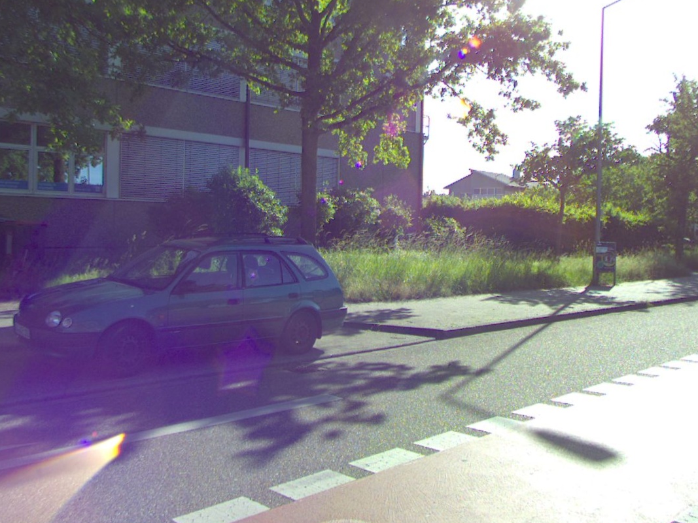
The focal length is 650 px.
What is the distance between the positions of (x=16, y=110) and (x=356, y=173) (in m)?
21.4

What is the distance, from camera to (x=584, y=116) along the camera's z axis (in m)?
23.8

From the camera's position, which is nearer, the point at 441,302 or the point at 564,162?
the point at 441,302

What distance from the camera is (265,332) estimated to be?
7.95m

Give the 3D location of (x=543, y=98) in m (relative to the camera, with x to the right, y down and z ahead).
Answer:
(4.47, -3.65, 15.44)

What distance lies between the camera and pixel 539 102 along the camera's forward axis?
1549 centimetres

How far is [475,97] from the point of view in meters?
17.9

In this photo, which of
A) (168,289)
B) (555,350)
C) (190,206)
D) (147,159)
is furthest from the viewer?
(147,159)

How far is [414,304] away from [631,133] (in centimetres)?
1457

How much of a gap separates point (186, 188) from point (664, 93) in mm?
23757

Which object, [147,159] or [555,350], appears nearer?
[555,350]

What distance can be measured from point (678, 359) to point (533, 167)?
15.8 meters

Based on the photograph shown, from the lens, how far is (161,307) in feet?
22.5

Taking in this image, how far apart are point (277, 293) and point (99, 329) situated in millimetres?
2319

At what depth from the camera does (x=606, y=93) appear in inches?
812

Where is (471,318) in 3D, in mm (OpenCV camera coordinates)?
(2066, 922, 11465)

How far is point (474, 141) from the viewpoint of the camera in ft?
60.5

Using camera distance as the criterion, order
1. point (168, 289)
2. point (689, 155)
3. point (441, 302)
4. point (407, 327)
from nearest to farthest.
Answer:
point (168, 289), point (407, 327), point (441, 302), point (689, 155)

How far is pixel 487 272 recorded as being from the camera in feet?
55.9

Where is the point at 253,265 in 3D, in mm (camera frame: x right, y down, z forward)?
(-1375, 50, 9169)

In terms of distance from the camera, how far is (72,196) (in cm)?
1927

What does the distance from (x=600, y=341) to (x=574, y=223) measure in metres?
20.2

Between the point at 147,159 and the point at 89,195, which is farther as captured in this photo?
the point at 147,159
